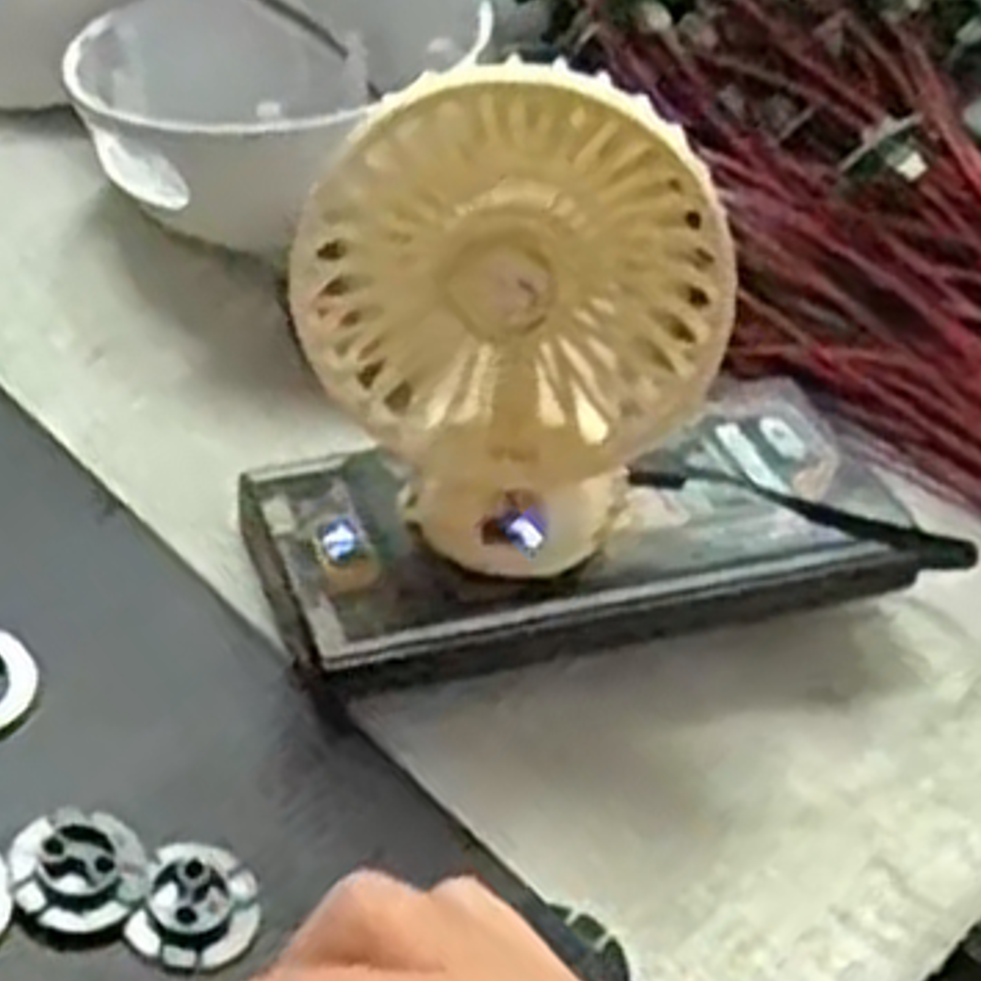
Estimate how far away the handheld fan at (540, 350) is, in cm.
42.4
